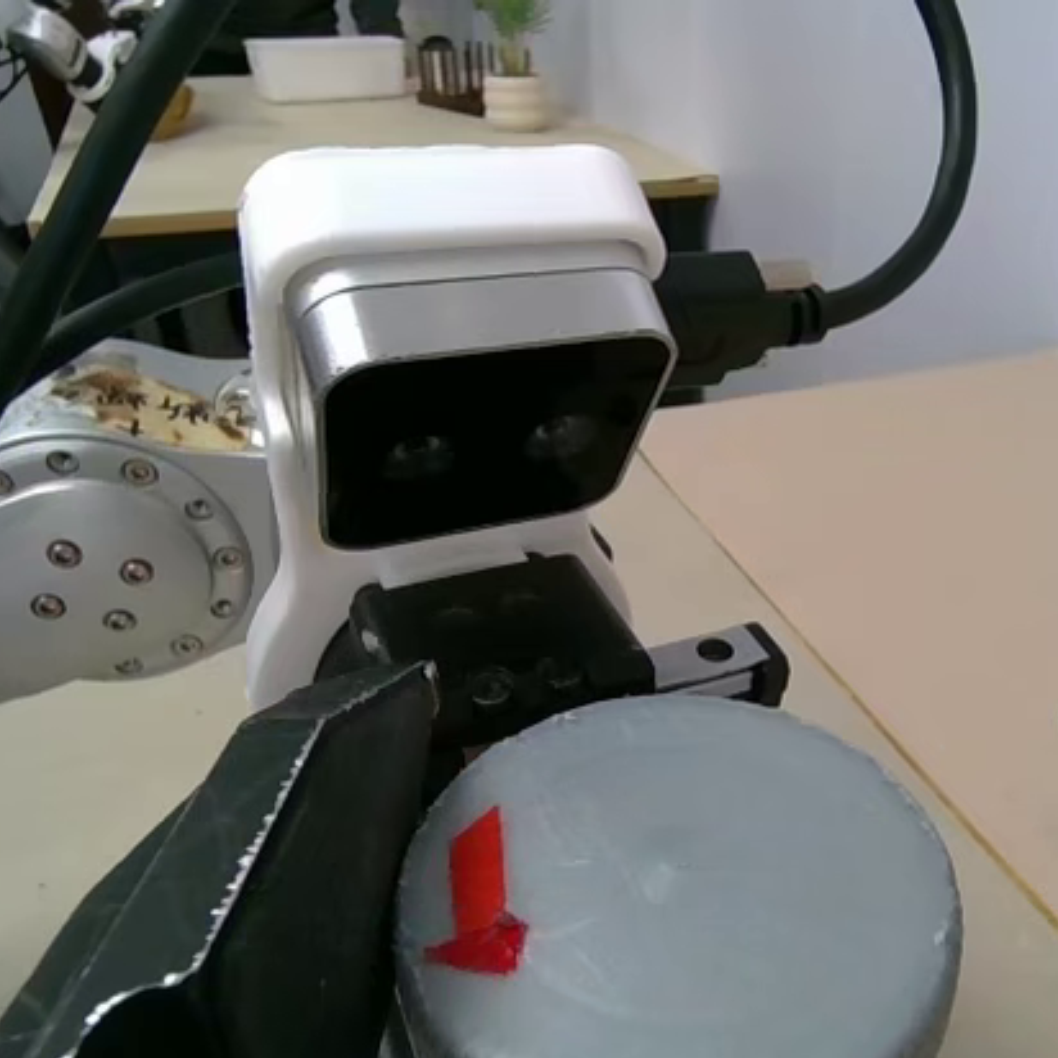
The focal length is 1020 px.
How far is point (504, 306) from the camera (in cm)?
10.7
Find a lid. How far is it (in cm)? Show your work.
Position in the image: (684, 938)
Edge pixels: (398, 890), (957, 987)
Span in pixels = sqrt((957 - 398)^2 + (987 - 890)^2) = 567 px
Actual span ≈ 4.4 cm
Distance from the camera = focal length * actual span / span in pixels = 1020 * 4.4 / 567 = 7.9 cm
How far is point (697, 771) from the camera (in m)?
0.094
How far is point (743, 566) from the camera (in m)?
0.526
